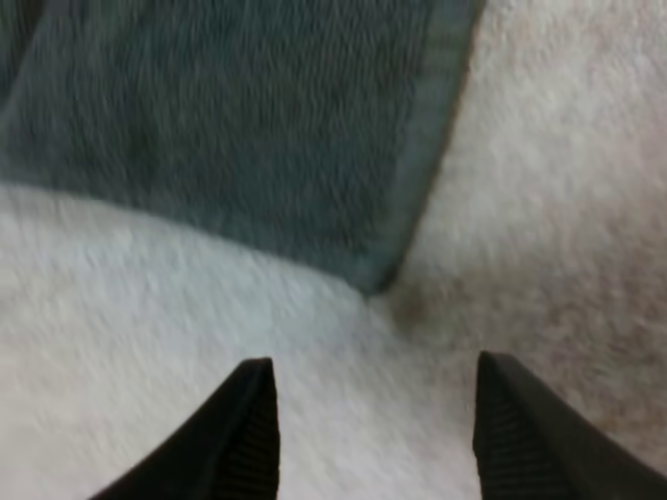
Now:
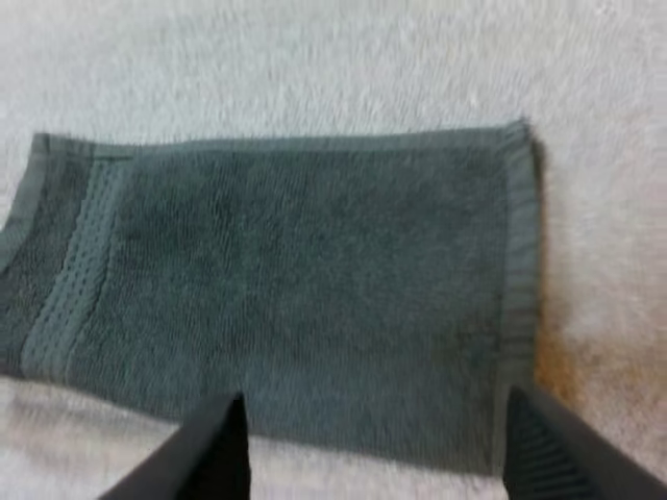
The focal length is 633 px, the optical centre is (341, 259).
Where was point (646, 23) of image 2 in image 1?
out of view
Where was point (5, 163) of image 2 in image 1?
out of view
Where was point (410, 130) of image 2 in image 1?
out of view
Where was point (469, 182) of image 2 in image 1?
out of view
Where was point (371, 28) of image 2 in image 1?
out of view
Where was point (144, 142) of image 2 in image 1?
out of view
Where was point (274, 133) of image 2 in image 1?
out of view
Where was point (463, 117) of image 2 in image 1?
out of view
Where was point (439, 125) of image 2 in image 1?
out of view
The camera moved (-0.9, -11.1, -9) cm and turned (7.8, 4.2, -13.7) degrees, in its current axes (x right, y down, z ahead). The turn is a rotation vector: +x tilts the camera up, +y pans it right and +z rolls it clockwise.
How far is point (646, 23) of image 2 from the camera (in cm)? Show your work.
Same point in image 1: out of view, so can't triangulate
Estimated depth ≈ 26.7 cm
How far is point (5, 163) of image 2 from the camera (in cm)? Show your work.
Same point in image 1: out of view, so can't triangulate
Estimated depth ≈ 39.5 cm
